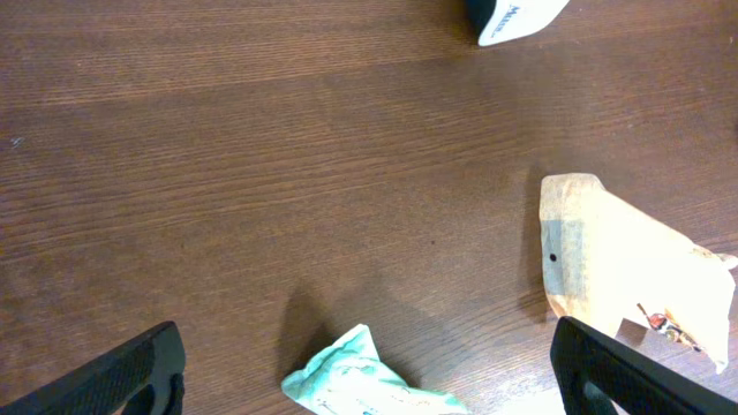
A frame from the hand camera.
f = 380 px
### Looking at this frame, how far are the fingertips from the teal packet at pixel (347,384)?
A) 7.4 inches
B) 13.7 inches
A

